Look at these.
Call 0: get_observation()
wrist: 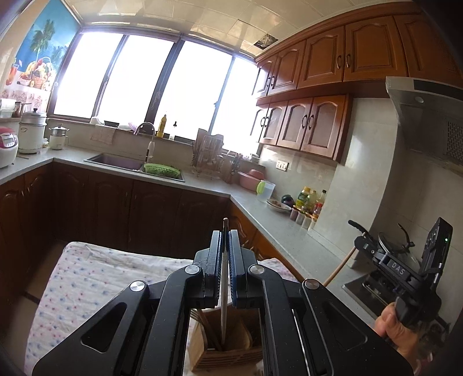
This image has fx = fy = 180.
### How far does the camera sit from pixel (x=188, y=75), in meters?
1.62 m.

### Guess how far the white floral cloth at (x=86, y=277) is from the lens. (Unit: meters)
0.31 m.

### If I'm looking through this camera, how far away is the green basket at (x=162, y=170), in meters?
1.24 m.

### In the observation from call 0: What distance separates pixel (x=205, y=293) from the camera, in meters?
0.07 m.

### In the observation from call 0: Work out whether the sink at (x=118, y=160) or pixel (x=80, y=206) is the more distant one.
The sink at (x=118, y=160).

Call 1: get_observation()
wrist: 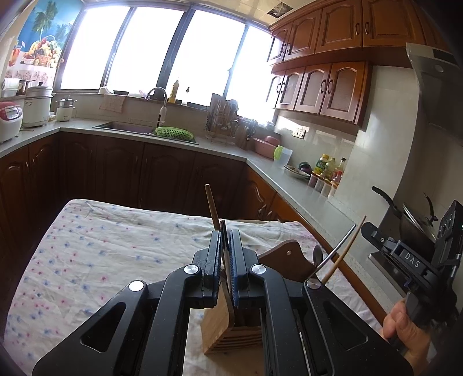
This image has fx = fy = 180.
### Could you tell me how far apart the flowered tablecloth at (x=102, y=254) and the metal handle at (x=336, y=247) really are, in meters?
0.40 m.

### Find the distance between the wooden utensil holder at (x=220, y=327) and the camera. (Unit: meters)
0.14 m.

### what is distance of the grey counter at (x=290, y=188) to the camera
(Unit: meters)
0.87 m.

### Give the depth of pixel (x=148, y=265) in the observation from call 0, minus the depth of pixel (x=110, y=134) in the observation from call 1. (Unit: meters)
-0.50 m.

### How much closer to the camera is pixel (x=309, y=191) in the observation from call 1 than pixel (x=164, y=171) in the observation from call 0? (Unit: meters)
0.32 m.

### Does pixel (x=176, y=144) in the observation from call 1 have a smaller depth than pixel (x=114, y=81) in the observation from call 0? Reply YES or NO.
YES.

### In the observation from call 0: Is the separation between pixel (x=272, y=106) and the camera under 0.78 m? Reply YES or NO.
NO.

